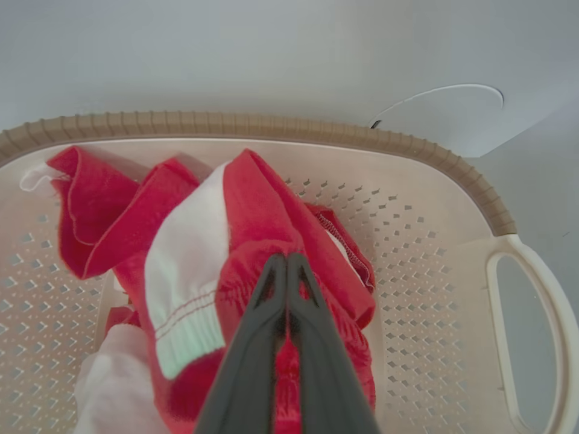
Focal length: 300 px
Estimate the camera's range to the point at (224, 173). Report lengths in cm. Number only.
14.9
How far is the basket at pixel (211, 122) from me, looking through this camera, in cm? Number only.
17.5
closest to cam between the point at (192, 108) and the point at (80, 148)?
point at (80, 148)
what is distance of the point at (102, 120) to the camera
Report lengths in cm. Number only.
16.5
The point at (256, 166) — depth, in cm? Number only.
15.2
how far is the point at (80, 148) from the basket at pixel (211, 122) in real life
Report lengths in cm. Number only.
7.4
